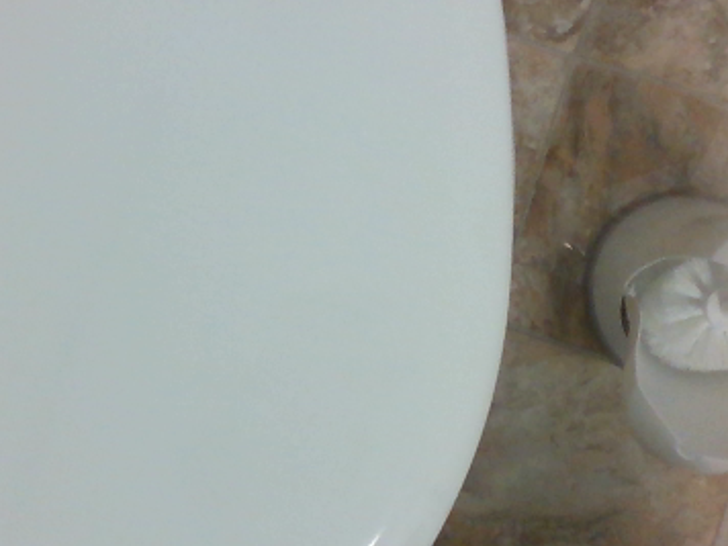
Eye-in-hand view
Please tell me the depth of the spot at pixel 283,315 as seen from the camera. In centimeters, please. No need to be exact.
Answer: 46 centimeters
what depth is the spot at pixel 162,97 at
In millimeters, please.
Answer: 470 millimeters
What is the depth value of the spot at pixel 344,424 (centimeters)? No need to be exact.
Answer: 46 centimeters
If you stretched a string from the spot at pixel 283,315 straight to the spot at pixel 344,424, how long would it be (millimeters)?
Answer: 46 millimeters
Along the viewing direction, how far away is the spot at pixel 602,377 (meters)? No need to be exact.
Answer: 1.01 meters
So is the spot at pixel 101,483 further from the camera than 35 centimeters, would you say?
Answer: Yes
